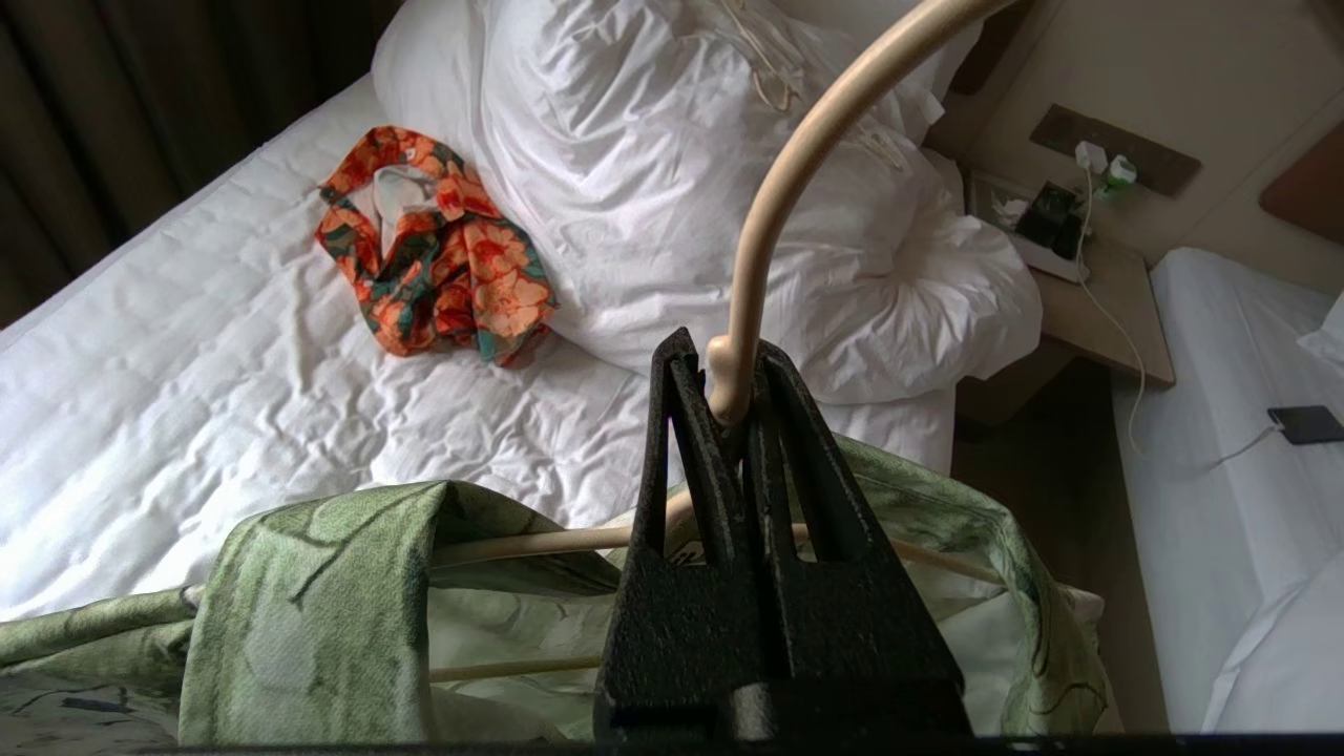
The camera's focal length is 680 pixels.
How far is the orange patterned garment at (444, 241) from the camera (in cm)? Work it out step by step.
True size ≈ 22.5 cm
Endpoints: (362, 310), (492, 203)
Size in the image = √((492 - 362)² + (310 - 203)²) = 168 px
Depth = focal length × true size / size in the image = 680 × 22.5 / 168 = 91.1 cm
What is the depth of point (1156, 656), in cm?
118.1
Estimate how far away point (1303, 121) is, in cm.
130.5
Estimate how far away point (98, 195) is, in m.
1.41
